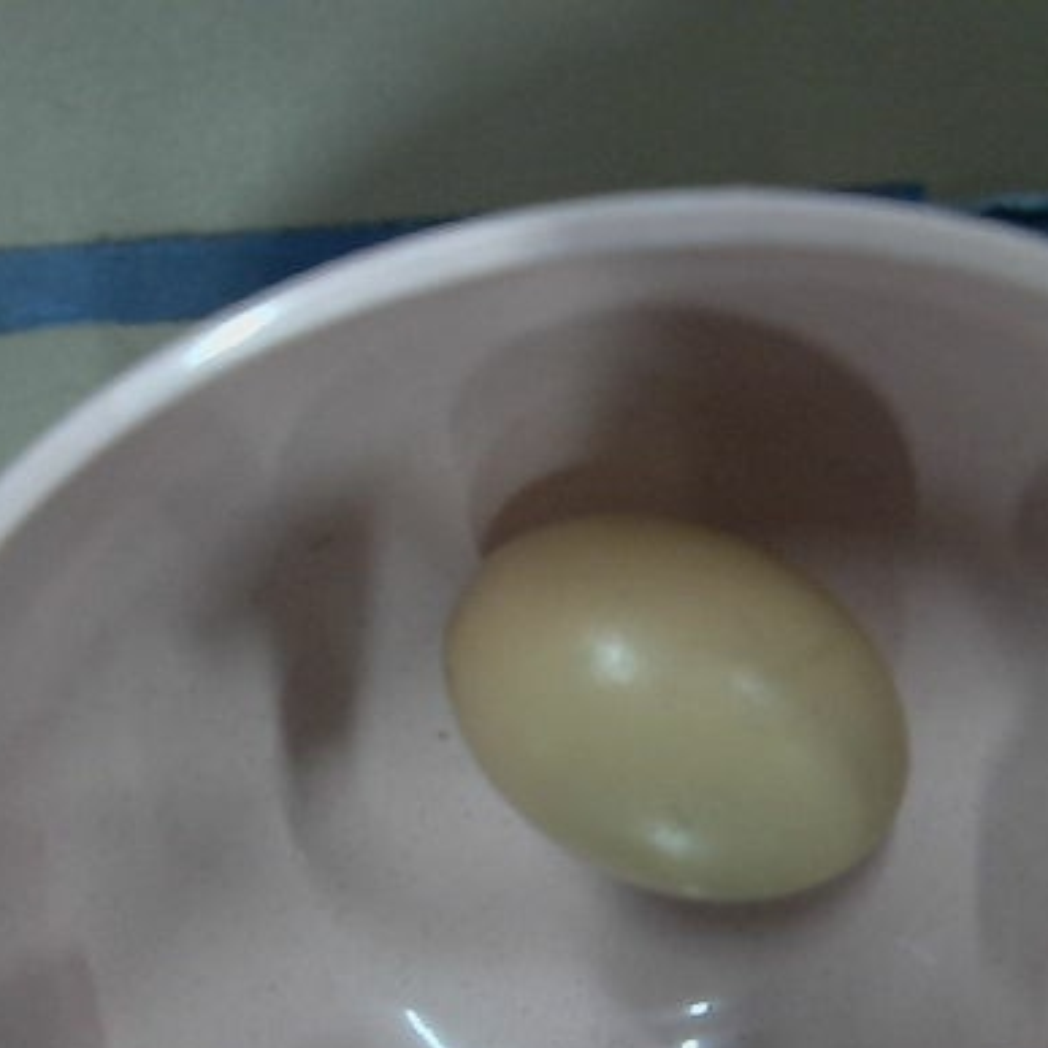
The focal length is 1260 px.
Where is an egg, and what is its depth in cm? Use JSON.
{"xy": [662, 691], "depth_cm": 13.7}
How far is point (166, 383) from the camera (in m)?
0.084
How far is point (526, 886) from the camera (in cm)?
18.3
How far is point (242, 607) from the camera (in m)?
0.155
